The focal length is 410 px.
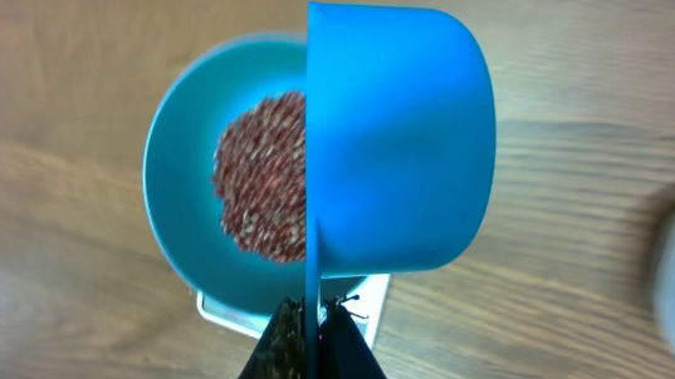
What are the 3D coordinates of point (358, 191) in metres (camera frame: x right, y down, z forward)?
(0.005, 0.000, 0.093)

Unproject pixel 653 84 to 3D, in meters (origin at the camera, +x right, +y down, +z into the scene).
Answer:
(0.215, -0.072, 0.281)

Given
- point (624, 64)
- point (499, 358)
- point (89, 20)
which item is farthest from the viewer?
point (89, 20)

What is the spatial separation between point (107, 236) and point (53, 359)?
0.485 ft

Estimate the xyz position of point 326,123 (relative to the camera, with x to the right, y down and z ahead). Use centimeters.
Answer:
(-0.3, -1.5, 9.0)

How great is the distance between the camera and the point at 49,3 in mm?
391

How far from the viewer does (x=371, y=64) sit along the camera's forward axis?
9.3 centimetres

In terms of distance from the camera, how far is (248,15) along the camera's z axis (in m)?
0.344

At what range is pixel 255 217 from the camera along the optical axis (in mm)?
291

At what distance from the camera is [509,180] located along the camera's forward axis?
30.5 centimetres

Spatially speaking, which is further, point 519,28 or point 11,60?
point 11,60

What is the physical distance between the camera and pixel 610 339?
29.7 cm

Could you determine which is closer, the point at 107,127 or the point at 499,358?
the point at 499,358

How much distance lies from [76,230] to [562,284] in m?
0.435

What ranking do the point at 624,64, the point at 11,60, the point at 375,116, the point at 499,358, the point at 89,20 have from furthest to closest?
1. the point at 11,60
2. the point at 89,20
3. the point at 499,358
4. the point at 624,64
5. the point at 375,116

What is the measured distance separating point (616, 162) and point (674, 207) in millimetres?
46

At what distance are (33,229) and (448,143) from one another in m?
0.466

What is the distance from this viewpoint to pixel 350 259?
9.7 centimetres

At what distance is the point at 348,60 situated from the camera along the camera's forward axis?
0.303 feet

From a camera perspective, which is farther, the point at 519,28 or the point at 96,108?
the point at 96,108

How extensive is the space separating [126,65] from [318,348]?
386mm

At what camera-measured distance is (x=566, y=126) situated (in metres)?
0.294

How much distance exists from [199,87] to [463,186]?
0.692 ft
